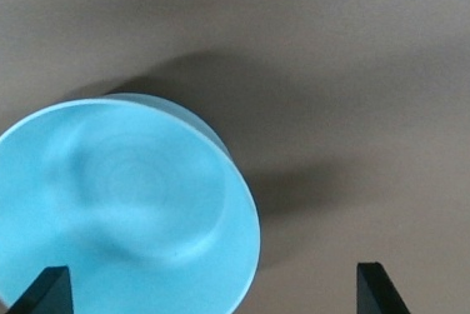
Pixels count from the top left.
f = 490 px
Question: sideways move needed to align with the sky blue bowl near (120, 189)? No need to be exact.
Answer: Left by 5 cm

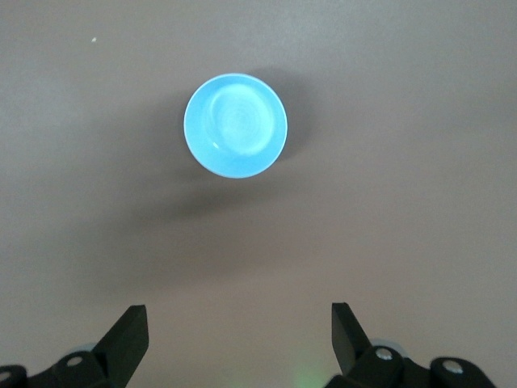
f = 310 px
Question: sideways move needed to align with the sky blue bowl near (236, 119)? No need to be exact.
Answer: Left by 2 cm

